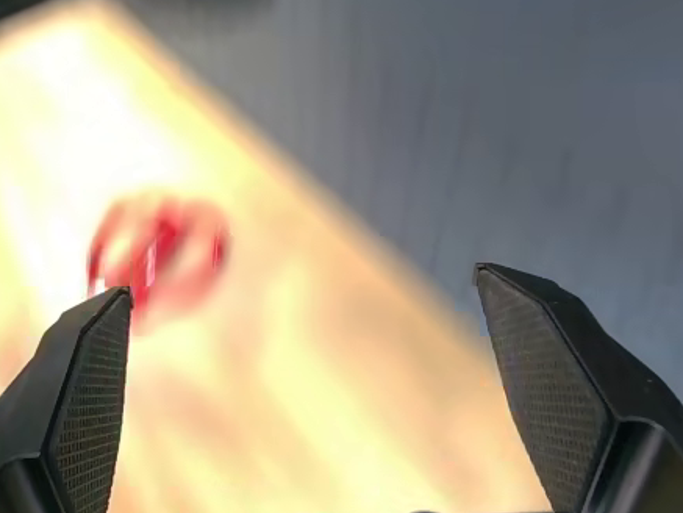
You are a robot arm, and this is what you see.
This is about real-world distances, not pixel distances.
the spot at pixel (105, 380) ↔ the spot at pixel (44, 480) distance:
0.028 m.
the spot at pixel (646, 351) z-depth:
0.294 m.
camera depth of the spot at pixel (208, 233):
0.407 m.
